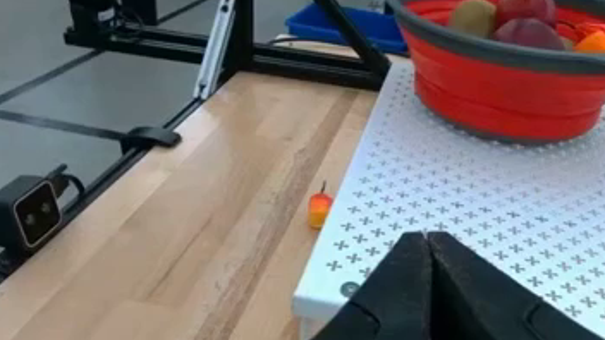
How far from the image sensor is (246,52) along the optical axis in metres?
0.839

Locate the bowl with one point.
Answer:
[526, 12]

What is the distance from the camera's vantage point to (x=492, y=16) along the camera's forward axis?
40.7 cm

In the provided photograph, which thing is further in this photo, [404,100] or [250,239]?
[250,239]

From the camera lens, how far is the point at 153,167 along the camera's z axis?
23.67 inches

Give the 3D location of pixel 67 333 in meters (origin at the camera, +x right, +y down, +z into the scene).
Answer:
(-0.161, 0.114, 0.408)

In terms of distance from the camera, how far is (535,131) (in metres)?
0.350

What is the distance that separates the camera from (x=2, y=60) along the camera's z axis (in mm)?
3183

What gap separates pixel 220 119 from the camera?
2.300ft

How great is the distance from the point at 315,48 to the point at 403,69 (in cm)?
45.5

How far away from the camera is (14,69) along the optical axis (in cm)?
310.2

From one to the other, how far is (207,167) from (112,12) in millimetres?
431

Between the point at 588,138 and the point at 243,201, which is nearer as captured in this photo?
the point at 588,138

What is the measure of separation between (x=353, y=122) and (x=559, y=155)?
0.370 m

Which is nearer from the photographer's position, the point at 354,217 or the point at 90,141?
the point at 354,217

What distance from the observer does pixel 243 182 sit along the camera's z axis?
578 millimetres

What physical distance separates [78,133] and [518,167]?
8.024 ft

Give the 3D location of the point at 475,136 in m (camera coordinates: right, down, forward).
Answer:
(0.120, -0.023, 0.373)
